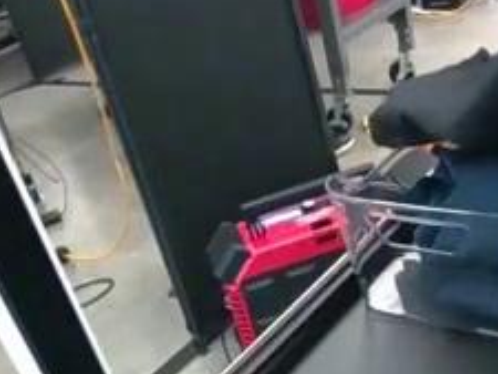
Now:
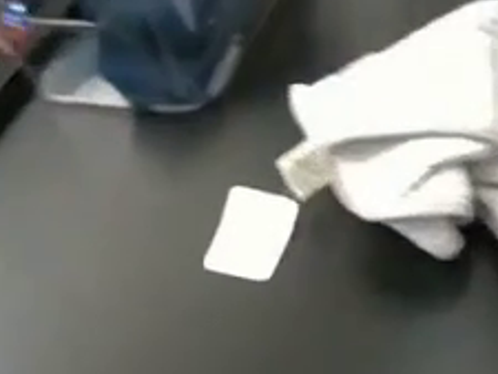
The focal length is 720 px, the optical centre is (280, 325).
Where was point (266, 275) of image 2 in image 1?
out of view
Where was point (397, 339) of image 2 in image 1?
out of view
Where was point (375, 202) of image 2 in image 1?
out of view
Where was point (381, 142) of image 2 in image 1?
out of view
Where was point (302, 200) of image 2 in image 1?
out of view
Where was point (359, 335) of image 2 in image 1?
out of view
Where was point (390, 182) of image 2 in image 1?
out of view
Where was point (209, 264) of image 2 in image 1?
out of view
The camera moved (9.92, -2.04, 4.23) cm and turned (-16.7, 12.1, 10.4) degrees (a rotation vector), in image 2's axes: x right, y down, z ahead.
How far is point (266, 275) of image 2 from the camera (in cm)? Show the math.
Match in image 1: out of view, so can't triangulate
Depth by eye ≈ 37.0 cm
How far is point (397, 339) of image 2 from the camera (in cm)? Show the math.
Match in image 1: out of view, so can't triangulate
Depth by eye ≈ 33.2 cm
